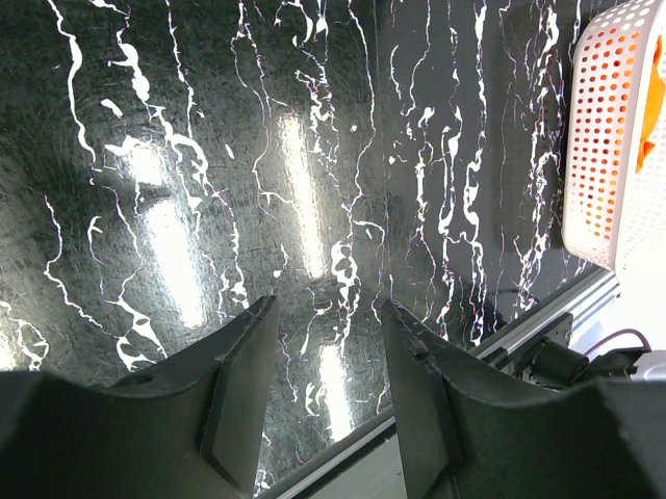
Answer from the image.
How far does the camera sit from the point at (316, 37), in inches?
It's about 10.8 in away.
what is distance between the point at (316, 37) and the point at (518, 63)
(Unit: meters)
Estimated: 0.248 m.
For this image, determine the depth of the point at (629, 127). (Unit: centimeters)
Looks like 42.6 cm.
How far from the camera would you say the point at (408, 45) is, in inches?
The camera is 12.7 in from the point at (408, 45).
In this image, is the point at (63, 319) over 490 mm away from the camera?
No
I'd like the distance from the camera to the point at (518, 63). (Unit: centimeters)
That's 41.2 cm.
